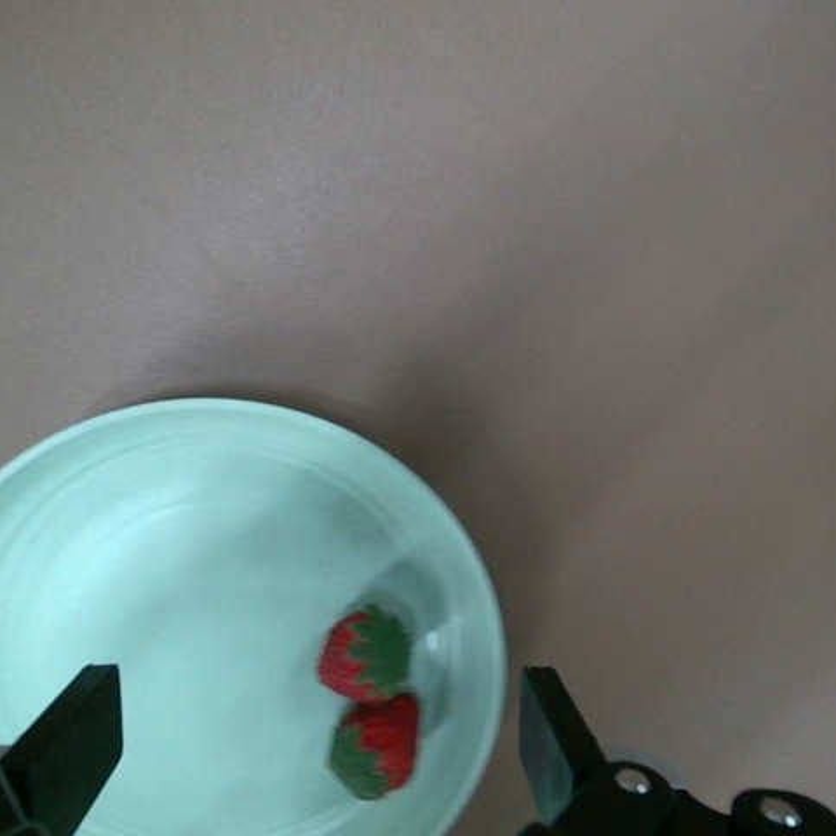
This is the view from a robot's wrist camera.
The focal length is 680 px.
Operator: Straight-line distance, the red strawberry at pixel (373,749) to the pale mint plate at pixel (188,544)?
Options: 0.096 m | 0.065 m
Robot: 0.096 m
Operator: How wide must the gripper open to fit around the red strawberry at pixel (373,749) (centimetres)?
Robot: 2.9 cm.
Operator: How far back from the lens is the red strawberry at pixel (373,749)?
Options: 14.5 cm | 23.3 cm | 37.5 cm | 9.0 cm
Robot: 23.3 cm
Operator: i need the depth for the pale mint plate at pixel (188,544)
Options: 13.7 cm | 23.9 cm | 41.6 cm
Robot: 23.9 cm
